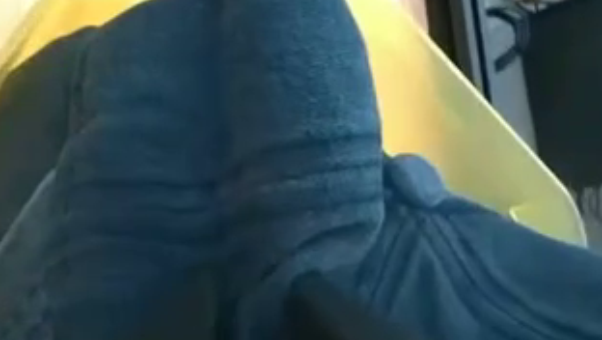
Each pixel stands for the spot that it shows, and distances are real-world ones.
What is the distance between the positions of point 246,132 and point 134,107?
0.070 feet

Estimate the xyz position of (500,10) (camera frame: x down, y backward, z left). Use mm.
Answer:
(-474, -1996, -581)

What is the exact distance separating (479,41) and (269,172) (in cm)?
24.8

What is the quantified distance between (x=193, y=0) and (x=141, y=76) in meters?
0.02

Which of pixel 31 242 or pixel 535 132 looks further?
pixel 535 132

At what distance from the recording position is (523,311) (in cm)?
16.2

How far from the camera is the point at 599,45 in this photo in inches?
88.48

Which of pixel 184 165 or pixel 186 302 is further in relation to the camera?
pixel 184 165

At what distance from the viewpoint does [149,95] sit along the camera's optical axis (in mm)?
111

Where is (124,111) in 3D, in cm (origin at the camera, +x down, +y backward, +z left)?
(-1.1, -11.0, 3.2)

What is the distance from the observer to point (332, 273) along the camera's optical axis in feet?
0.34

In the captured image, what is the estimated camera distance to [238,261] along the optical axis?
0.329 ft

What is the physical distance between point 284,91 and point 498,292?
0.290 feet

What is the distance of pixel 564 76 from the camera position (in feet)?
7.49

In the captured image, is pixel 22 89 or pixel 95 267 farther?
pixel 22 89

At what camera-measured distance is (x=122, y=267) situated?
10.0cm

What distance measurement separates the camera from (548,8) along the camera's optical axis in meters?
2.36

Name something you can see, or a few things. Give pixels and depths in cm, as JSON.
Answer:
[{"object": "blue hat", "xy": [238, 161], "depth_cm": 10.5}]
